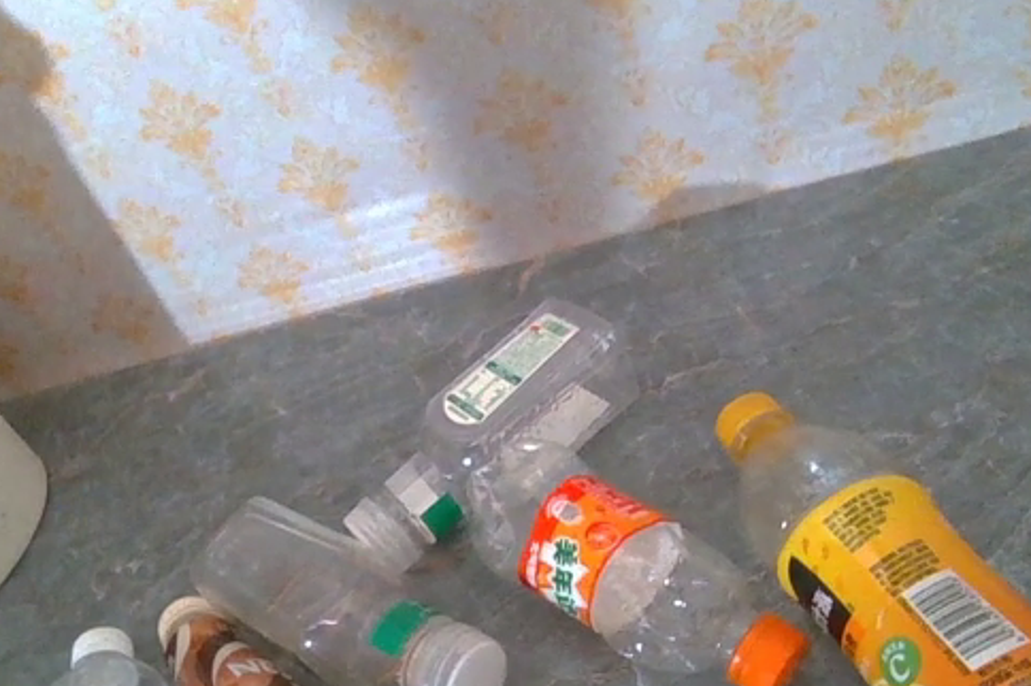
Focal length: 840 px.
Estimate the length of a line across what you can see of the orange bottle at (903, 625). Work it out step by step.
Physical size ≈ 5.4 cm
Edges: (860, 671), (974, 552)
Apparent size = √((974 − 860)² + (671 − 552)²) = 165 px
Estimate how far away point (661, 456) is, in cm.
42.1
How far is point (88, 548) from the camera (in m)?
0.54
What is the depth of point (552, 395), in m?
0.40
